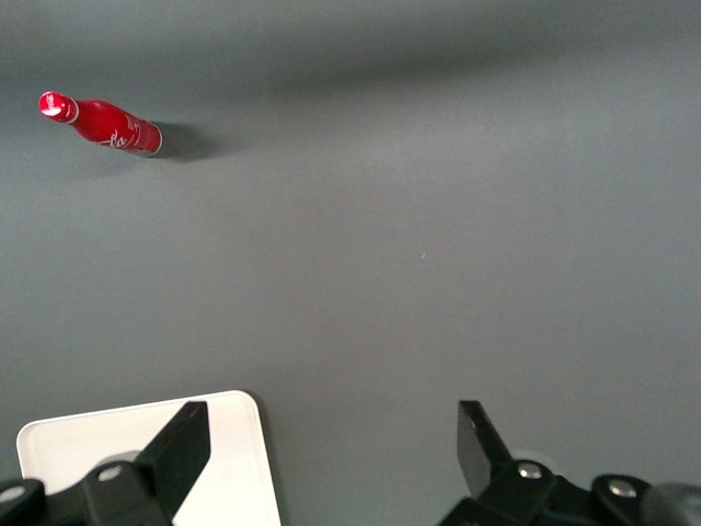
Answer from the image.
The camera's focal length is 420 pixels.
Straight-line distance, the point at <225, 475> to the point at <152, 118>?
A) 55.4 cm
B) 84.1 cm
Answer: A)
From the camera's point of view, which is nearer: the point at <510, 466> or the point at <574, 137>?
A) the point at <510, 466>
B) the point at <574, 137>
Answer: A)
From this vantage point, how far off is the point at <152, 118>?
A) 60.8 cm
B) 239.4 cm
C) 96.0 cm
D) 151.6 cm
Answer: A)
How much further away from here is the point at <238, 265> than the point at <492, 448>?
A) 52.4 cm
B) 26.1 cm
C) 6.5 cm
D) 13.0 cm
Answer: A)
